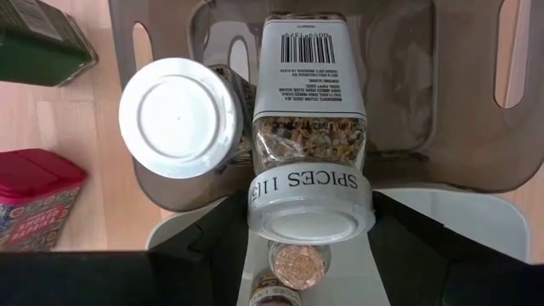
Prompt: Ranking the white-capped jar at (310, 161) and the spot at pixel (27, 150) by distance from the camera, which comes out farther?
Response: The spot at pixel (27, 150) is deeper.

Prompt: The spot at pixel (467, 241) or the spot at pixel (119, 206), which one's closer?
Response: That's the spot at pixel (467, 241).

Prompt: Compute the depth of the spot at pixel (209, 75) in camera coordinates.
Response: About 0.096 meters.

